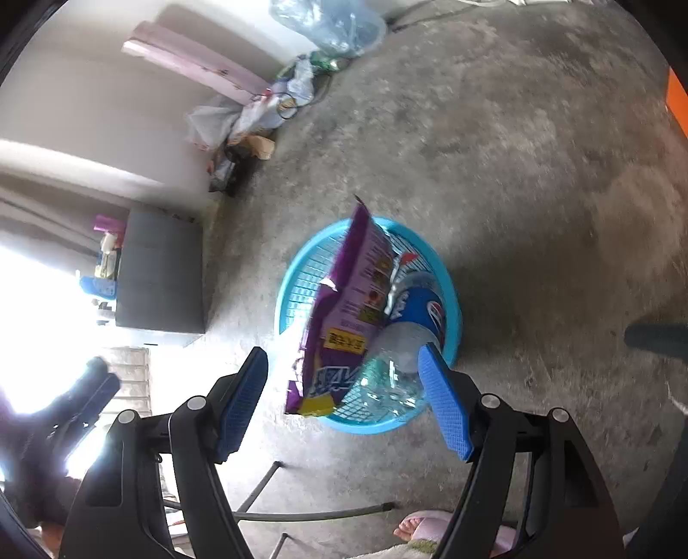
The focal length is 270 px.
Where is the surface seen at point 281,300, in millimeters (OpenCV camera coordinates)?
(-86, 23, 371)

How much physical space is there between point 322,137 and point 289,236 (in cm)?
31.7

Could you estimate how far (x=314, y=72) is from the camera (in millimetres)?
696

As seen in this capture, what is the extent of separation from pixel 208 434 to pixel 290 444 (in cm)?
67.1

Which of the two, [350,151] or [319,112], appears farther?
[319,112]

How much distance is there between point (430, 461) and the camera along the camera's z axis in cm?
38.6

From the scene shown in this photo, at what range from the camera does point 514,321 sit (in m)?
0.346

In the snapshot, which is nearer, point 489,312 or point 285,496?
point 489,312

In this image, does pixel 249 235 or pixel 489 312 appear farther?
pixel 249 235

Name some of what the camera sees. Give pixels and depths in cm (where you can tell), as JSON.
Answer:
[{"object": "crushed Pepsi bottle", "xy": [417, 310]}, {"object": "blue mesh basket", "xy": [297, 275]}, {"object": "purple snack bag", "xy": [348, 301], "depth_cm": 22.4}]

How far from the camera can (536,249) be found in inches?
13.17

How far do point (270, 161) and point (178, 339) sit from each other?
840mm

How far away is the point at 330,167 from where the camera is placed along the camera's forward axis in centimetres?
65.6

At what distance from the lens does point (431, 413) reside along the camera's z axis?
0.408 m

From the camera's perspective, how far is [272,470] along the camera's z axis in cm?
59.1

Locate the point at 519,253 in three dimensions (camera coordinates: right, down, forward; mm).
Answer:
(284, -50, 353)

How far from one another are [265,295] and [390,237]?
560 mm

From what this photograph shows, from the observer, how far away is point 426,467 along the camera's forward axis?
38.6 centimetres
